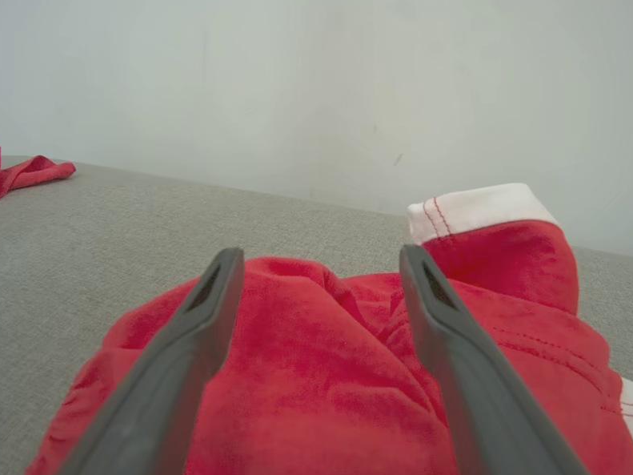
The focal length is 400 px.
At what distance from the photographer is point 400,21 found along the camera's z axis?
1.394ft

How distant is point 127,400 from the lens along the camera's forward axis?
0.067 meters

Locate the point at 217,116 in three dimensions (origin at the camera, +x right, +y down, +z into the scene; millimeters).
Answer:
(-140, -173, 569)

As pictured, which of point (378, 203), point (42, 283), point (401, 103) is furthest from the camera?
point (378, 203)

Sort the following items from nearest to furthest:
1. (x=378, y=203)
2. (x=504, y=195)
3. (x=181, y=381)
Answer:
(x=181, y=381) → (x=504, y=195) → (x=378, y=203)

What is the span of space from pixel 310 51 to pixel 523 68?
0.242 metres

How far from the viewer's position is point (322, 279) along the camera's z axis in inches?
6.00

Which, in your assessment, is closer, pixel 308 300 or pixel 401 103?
pixel 308 300

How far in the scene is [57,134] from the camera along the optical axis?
27.94 inches

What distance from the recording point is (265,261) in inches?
5.88

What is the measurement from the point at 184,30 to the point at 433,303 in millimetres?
566

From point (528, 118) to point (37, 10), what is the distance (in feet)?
2.364

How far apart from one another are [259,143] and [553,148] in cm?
37.2

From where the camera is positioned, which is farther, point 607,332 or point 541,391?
point 607,332

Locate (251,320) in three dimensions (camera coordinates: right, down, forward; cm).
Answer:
(-2.1, 2.7, 13.0)

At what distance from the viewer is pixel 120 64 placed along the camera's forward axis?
1.947 feet

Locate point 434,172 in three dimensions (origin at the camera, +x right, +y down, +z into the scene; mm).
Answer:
(149, -81, 481)

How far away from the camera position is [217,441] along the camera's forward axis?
0.108m

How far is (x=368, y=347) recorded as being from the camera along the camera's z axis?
122 mm

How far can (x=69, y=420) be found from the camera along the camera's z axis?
0.461ft

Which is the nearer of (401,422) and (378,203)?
(401,422)

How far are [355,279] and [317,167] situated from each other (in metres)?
0.339

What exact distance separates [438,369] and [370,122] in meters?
0.443
